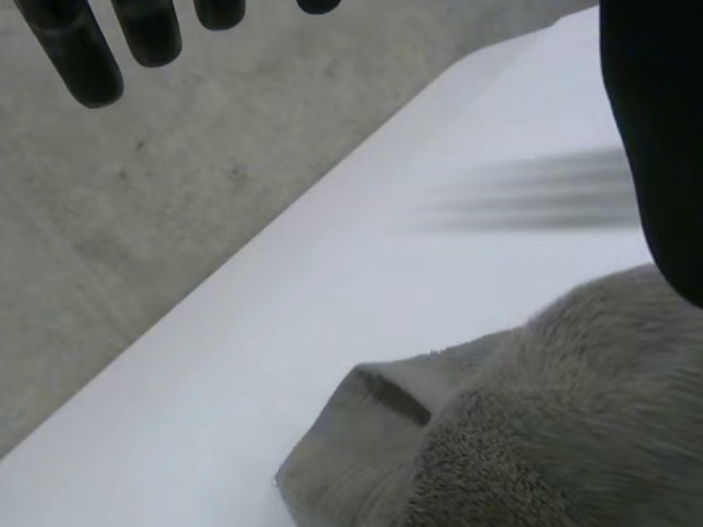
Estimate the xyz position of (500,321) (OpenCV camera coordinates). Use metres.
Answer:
(0.085, 0.033, 0.354)

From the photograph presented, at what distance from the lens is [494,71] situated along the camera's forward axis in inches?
30.90

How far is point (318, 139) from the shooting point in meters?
0.82

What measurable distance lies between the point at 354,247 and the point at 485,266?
0.553 feet

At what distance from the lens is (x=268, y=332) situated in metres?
0.50

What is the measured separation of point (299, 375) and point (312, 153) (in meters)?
0.45

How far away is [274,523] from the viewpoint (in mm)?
318

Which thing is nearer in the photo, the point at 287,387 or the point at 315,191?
the point at 287,387

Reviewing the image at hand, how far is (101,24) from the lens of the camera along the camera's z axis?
0.64 meters

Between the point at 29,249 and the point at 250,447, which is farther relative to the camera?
the point at 29,249

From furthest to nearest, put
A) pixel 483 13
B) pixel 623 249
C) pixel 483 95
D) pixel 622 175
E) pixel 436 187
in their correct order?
pixel 483 13 > pixel 483 95 > pixel 436 187 > pixel 622 175 > pixel 623 249

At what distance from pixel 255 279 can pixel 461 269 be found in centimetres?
26.9

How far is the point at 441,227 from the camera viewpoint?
0.50m

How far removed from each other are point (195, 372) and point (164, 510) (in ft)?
0.51

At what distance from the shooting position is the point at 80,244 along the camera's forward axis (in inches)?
25.40

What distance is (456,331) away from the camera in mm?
368

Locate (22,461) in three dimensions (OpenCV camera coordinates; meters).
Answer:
(-0.305, 0.184, 0.569)

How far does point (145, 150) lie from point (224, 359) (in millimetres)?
296

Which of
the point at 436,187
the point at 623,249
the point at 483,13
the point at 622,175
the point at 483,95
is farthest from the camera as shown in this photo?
the point at 483,13

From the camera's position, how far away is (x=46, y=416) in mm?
631

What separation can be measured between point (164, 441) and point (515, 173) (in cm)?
34.2

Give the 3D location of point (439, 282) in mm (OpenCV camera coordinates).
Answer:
(60, 13, 426)

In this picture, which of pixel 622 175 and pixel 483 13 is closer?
pixel 622 175
